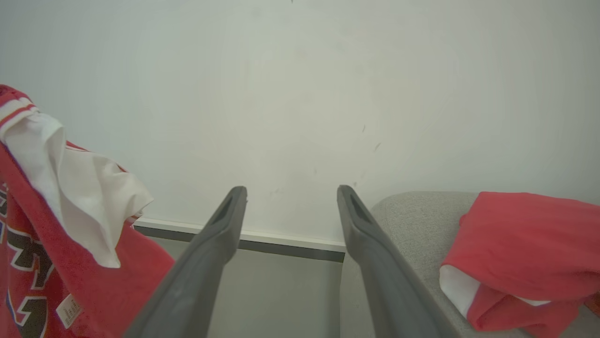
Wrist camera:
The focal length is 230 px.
more remote of pixel (431, 236) and pixel (536, 103)	pixel (536, 103)
pixel (536, 103) → pixel (287, 170) length	47.5 centimetres
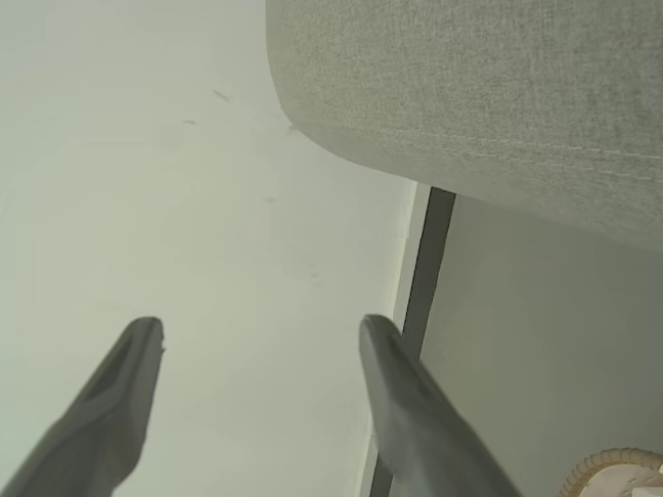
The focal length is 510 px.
more remote of pixel (516, 236) and pixel (354, 377)	pixel (354, 377)
pixel (70, 324) → pixel (252, 97) length	37.0 centimetres
